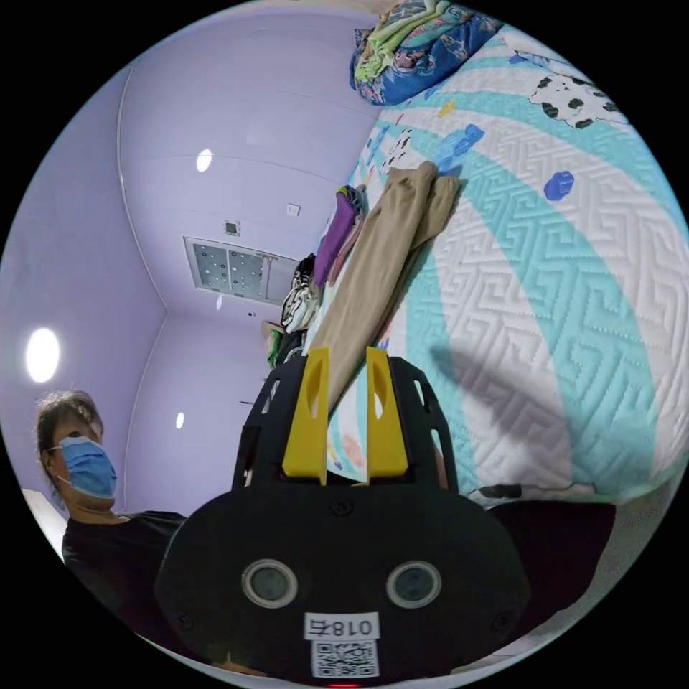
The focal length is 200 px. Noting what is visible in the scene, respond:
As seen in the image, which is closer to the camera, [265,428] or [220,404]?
[265,428]

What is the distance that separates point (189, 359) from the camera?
2.68 m

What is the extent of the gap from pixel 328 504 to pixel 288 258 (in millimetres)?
2205

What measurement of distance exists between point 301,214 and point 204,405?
2.83 m

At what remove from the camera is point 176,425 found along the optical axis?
2263 millimetres

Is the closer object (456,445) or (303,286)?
(456,445)

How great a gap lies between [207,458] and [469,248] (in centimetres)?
339.9

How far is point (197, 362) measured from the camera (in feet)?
8.97

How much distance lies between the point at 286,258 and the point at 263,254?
25.7 cm

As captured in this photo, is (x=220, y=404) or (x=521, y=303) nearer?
(x=521, y=303)

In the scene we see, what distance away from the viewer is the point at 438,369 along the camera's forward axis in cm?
17.7

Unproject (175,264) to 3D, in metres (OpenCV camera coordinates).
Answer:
(-2.111, -1.096, 1.884)

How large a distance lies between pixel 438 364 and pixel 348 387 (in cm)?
22.4

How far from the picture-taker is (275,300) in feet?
8.45

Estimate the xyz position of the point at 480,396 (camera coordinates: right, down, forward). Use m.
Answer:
(0.104, 0.034, 0.132)

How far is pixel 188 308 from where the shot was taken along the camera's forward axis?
2.71 m

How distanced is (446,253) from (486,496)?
0.24 meters

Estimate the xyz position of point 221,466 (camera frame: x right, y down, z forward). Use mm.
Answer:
(-1761, 1641, 2344)

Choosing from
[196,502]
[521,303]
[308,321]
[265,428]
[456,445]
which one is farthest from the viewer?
[196,502]

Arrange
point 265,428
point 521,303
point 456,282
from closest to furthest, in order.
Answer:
point 265,428, point 521,303, point 456,282

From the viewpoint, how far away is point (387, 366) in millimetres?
103

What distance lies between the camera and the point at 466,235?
0.17 m

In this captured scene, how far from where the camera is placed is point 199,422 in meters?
2.43
